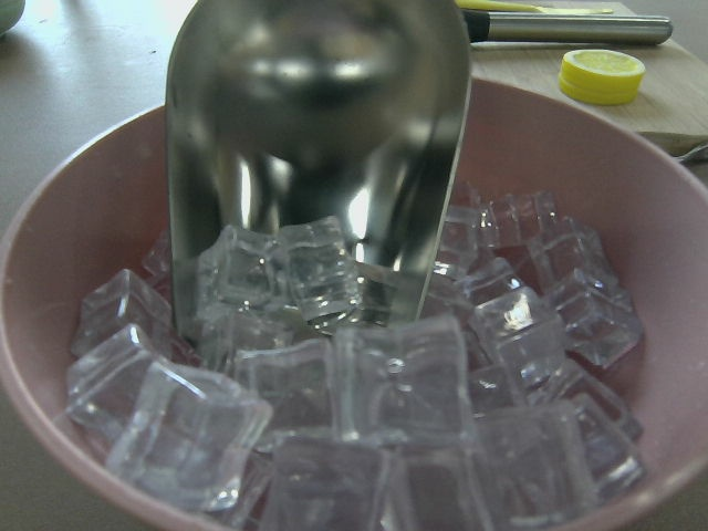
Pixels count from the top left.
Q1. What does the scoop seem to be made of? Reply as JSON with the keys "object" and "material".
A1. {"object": "scoop", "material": "metal"}

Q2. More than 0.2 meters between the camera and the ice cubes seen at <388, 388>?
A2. no

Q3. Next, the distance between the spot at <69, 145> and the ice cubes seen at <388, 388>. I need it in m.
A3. 0.346 meters

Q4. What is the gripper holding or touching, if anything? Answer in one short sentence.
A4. No gripper fingers are visible, so I can't tell whether it is holding or touching anything.

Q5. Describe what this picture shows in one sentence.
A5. A shiny scoop rests among clear ice-like cubes in a pink bowl, with a stack of yellow lemon-like slices on a wooden board behind it.

